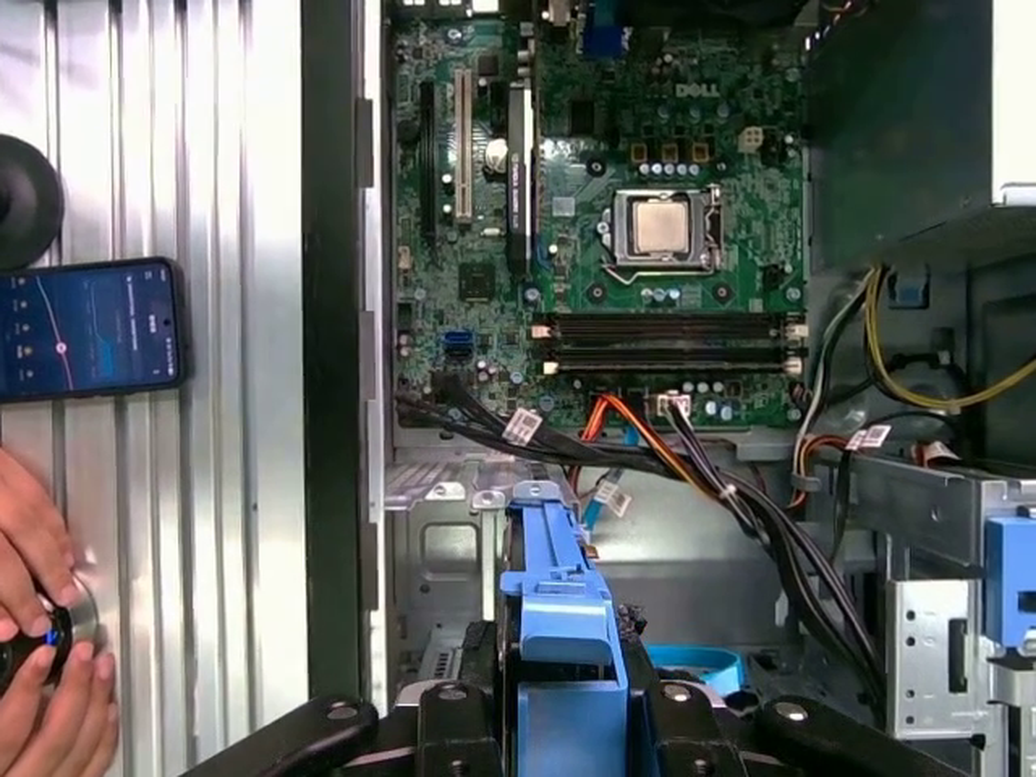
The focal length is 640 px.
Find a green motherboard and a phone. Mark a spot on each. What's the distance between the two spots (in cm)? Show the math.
Green motherboard: pixel (692, 117), depth ≈ 37.4 cm
Phone: pixel (91, 331), depth ≈ 38.1 cm
Gap in the image plane ≈ 37.9 cm
Depth gap = 38.1 − 37.4 = 0.7 cm
Straight-line distance = √(gap in the image plane² + depth gap²) = √(37.9² + 0.7²) = 37.9 cm
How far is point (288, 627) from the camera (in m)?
0.397
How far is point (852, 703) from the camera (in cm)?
33.5
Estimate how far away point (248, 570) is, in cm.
39.7
